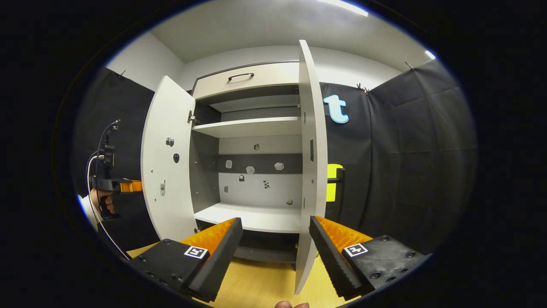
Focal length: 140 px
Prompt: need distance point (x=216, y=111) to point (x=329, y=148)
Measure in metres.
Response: around 0.899 m

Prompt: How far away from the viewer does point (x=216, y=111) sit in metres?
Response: around 0.759 m

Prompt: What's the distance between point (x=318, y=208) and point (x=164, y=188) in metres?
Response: around 0.529 m

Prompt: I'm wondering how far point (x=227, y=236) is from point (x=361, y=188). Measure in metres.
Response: around 1.259 m

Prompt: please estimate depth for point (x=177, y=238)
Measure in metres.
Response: around 0.386 m

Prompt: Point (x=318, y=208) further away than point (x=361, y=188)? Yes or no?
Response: no

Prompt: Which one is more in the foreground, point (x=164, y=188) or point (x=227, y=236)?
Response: point (x=227, y=236)

